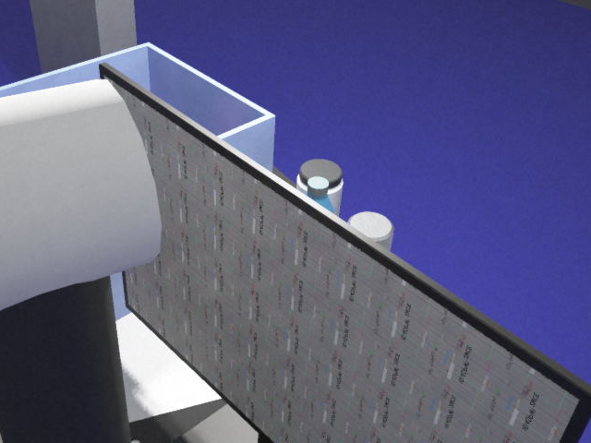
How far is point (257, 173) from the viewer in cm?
59.3

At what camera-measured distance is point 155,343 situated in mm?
976

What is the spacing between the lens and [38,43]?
2.539m

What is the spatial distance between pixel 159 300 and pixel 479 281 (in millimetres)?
1477

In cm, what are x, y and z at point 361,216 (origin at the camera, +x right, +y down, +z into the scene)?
(9.4, -0.7, 102.6)

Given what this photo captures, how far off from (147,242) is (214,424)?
1.806 ft

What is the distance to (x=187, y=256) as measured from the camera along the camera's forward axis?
29.17 inches

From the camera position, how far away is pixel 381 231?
1.002m

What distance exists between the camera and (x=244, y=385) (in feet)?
2.508

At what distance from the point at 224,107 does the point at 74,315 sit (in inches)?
29.37

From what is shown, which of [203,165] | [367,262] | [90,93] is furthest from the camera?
[203,165]

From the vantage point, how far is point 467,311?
0.477 meters

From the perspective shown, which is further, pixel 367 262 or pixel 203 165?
pixel 203 165

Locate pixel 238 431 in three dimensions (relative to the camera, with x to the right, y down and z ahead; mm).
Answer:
(-67, 249, 864)

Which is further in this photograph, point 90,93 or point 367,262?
point 367,262

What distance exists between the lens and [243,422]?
875mm

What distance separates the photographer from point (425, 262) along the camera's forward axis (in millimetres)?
2185

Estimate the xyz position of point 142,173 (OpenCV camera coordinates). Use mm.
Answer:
(-74, -23, 354)

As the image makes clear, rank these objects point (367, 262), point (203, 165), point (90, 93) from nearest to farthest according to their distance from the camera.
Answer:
point (90, 93), point (367, 262), point (203, 165)

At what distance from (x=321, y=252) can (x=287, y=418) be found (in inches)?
9.14

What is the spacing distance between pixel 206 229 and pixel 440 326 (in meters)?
0.273

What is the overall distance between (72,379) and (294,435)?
0.360 meters
